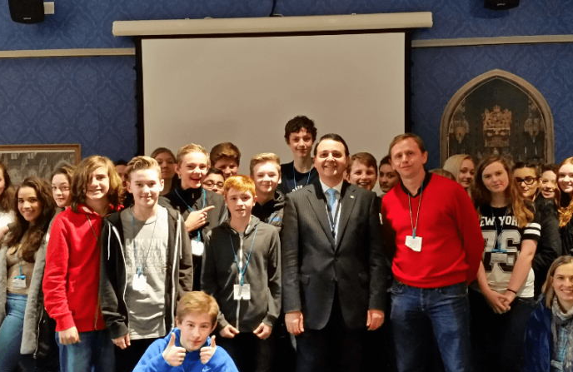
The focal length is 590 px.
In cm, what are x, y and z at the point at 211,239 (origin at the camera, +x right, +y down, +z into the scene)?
(-36, 26, 283)

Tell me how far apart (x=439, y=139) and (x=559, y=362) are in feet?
7.99

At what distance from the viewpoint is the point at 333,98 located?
4.95m

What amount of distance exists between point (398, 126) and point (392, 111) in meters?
0.14

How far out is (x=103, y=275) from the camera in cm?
266

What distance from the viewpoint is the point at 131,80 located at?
506 cm

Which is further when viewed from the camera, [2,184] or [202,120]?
[202,120]

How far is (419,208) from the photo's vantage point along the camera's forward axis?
2.84m

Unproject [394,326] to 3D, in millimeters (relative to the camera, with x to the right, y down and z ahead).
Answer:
(527, 688, 2874)

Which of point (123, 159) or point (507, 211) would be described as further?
point (123, 159)

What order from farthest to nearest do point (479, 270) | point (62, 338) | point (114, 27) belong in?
point (114, 27) > point (479, 270) > point (62, 338)

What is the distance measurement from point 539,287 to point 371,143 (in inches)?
75.5

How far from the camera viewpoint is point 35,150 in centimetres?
506

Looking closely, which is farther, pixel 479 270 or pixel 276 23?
pixel 276 23

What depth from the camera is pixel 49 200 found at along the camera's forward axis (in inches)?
121

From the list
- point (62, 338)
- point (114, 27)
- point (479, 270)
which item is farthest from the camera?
point (114, 27)

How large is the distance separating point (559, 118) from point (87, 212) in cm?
392

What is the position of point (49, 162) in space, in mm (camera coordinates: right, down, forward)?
(-2034, -200, 5060)

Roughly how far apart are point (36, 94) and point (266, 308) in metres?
3.39

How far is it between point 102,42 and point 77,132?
0.80 meters

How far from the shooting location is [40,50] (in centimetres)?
506

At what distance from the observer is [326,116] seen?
4952mm

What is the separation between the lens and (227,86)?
500cm
